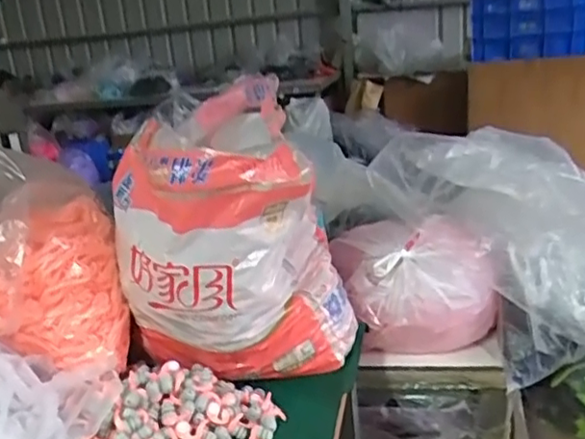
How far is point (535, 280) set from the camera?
29.95 inches

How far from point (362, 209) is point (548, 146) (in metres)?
0.336

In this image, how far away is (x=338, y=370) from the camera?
65.8 cm

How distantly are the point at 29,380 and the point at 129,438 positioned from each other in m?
0.111

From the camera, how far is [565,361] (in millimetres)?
765

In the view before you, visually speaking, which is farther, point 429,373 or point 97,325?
point 429,373

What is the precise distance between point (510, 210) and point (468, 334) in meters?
0.171

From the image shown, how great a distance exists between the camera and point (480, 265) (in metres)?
0.774

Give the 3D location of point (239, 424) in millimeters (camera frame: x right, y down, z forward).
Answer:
(-49, 188, 564)

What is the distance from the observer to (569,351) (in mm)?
753

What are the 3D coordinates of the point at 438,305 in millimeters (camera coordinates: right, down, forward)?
(182, 108, 768)

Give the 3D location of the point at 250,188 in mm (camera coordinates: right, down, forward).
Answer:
(-36, -27, 530)

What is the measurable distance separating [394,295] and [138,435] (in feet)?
1.246

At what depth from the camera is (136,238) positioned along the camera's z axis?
1.892 ft

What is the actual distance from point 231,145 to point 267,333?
249 mm

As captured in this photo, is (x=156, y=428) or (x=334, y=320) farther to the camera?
(x=334, y=320)

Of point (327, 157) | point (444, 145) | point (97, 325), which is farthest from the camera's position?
point (327, 157)

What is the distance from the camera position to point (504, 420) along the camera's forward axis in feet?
2.550

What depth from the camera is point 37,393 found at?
1.742 feet

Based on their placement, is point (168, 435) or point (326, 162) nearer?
point (168, 435)

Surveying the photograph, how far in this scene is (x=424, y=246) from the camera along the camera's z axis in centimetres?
81.0

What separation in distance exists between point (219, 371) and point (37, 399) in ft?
0.566

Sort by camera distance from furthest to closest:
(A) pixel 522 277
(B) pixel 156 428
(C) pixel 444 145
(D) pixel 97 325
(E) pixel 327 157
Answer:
(E) pixel 327 157, (C) pixel 444 145, (A) pixel 522 277, (D) pixel 97 325, (B) pixel 156 428
